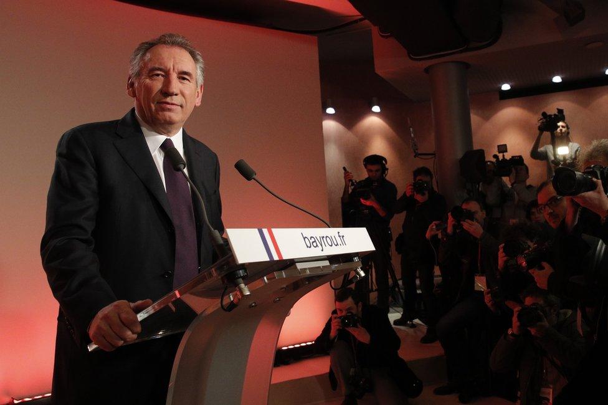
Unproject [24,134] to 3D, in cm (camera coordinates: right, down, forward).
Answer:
(-165, -40, 344)

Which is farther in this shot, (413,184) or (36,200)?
(413,184)

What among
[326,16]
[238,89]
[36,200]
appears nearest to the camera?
[36,200]

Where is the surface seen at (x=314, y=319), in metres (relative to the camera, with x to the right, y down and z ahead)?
(0.08, 0.89, 4.42)

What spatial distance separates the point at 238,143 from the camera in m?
4.24

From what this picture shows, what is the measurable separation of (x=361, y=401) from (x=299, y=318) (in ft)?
2.93

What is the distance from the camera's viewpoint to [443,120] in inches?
215

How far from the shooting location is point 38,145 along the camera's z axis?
3.47 metres

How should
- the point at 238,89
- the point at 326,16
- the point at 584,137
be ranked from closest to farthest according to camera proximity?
the point at 238,89
the point at 326,16
the point at 584,137

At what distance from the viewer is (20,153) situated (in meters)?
3.42

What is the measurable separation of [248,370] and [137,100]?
748mm

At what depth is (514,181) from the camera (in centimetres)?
511

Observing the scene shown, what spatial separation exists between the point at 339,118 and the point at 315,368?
13.3ft

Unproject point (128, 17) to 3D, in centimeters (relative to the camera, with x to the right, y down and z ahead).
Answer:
(-117, -123, 387)

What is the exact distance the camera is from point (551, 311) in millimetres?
2861

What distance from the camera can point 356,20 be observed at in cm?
540

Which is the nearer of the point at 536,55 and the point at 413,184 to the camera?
the point at 413,184

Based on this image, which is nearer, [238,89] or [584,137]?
[238,89]

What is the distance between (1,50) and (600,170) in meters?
3.24

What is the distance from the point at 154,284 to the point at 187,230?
150 millimetres

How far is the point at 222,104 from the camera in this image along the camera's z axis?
420cm

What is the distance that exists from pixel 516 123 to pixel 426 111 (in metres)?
1.14

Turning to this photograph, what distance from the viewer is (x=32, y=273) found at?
3.40 metres
